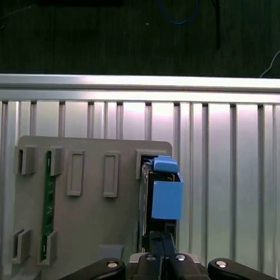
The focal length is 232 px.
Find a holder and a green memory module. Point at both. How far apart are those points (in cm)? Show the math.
Holder: pixel (95, 221), depth ≈ 30.7 cm
Green memory module: pixel (48, 198), depth ≈ 28.9 cm
Difference in the image plane ≈ 6.5 cm
Depth difference = 30.7 − 28.9 = 1.8 cm
Straight-line distance = √(difference in the image plane² + depth difference²) = √(6.5² + 1.8²) = 6.7 cm
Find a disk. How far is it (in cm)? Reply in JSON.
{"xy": [160, 198], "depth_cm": 15.9}
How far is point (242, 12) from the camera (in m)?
1.172
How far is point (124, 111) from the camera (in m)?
0.319
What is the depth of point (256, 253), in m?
0.319
